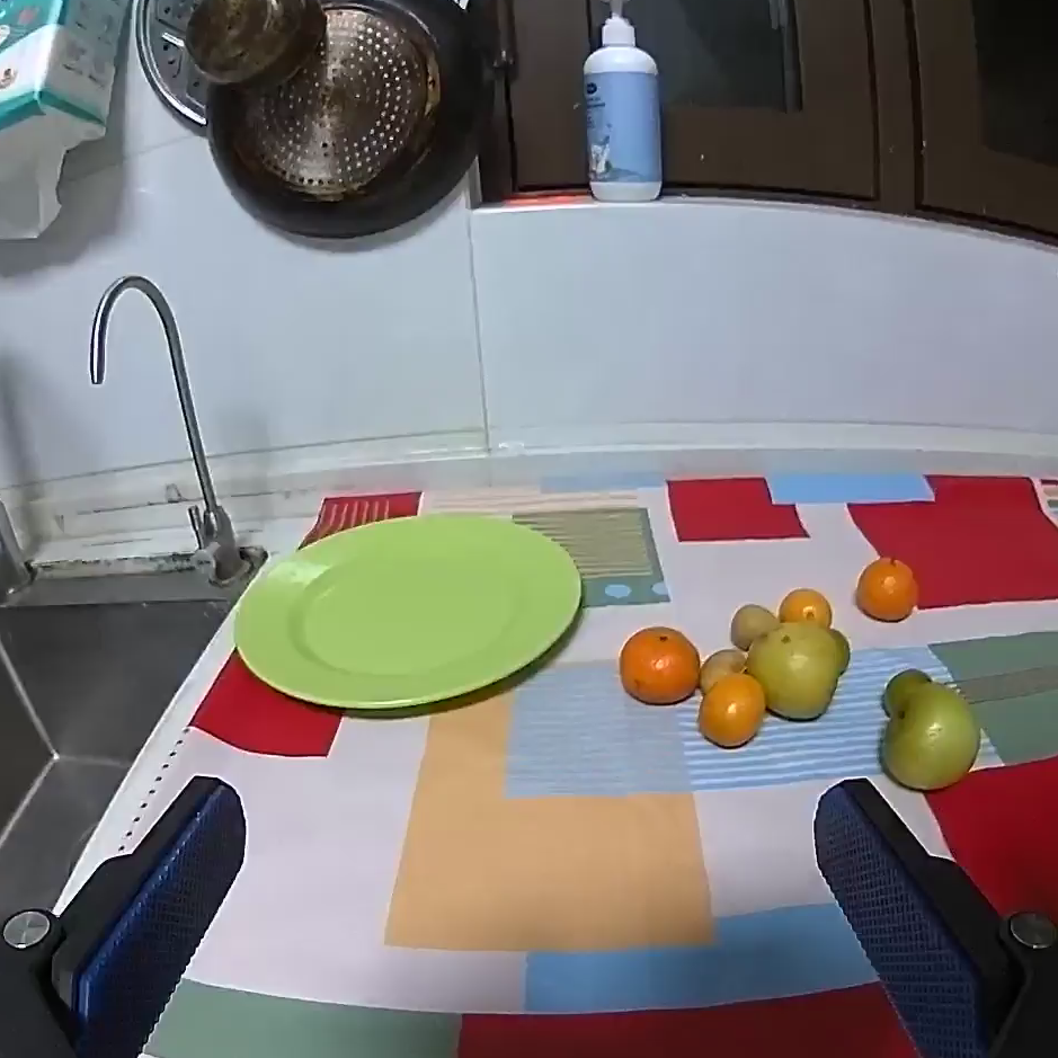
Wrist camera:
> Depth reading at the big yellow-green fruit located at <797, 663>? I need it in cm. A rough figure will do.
about 32 cm
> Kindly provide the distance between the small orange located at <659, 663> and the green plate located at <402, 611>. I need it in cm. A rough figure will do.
about 18 cm
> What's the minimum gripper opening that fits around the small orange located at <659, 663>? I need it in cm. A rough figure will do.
about 4 cm
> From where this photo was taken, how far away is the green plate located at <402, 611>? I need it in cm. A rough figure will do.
about 44 cm
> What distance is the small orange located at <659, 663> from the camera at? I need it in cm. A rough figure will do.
about 34 cm
